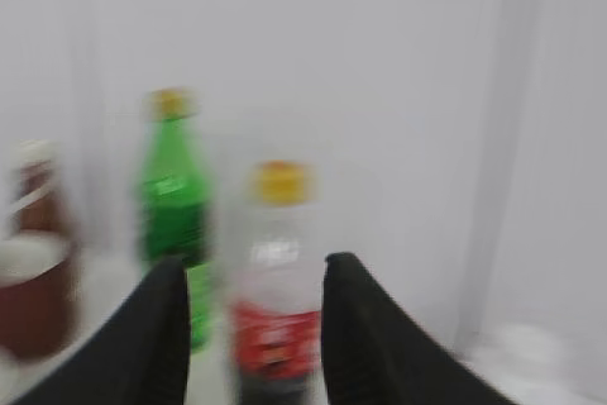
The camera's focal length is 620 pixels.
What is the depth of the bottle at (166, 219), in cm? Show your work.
True span ≈ 4.9 cm
Endpoints: (143, 220), (208, 218)
Span in pixels = sqrt((208 - 143)^2 + (220 - 218)^2) = 65 px
Depth = focal length * true span / span in pixels = 620 * 4.9 / 65 = 46.7 cm
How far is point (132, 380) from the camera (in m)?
0.08
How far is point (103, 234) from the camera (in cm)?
66.8
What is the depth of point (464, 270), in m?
0.53
